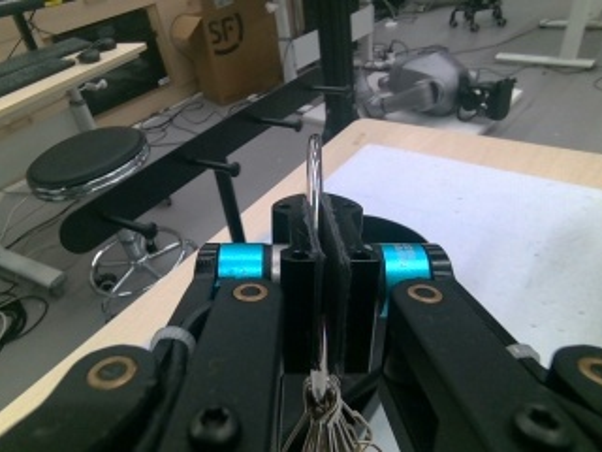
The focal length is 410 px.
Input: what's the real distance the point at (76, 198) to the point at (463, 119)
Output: approx. 167cm
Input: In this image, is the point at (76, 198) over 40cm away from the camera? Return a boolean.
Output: true
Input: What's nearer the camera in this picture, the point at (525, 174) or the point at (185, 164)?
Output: the point at (185, 164)
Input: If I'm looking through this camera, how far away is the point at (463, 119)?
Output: approx. 193cm
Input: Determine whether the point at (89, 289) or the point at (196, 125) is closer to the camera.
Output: the point at (89, 289)
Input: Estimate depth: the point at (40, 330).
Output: approx. 128cm
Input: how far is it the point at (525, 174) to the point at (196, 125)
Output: approx. 215cm
